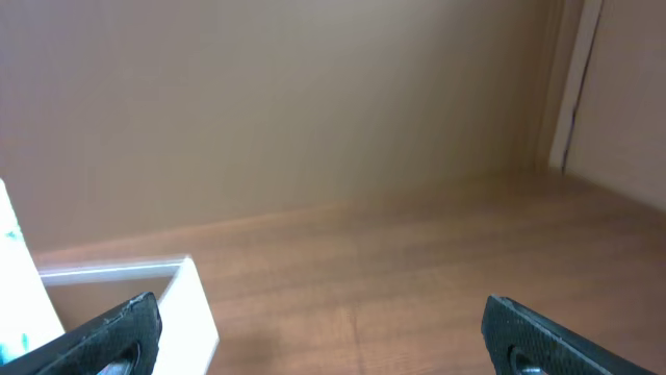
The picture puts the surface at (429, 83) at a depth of 0.595 meters.
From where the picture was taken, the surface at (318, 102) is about 0.575 meters away.
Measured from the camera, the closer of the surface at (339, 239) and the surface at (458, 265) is the surface at (458, 265).
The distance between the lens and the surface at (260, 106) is 0.561 meters.
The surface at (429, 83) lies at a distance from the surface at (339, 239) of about 0.316 meters.
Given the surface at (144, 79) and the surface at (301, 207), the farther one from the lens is the surface at (301, 207).
